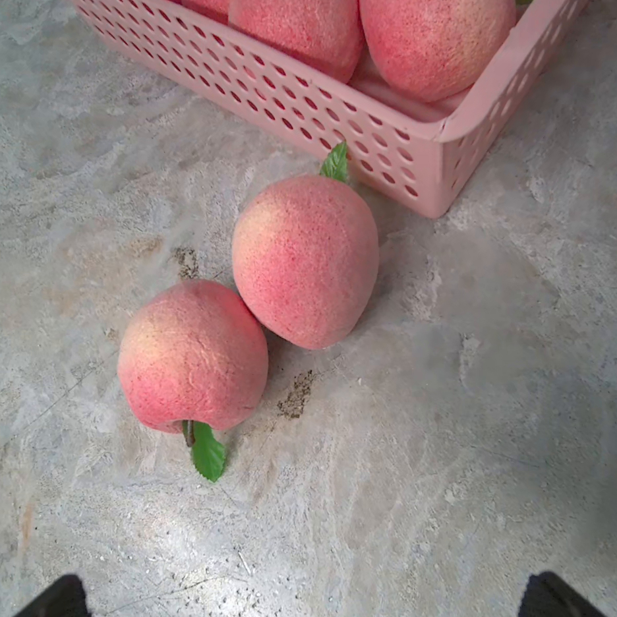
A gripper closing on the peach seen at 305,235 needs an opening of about 3 inches.
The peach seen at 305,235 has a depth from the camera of 8 inches.
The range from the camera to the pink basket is 7 inches.
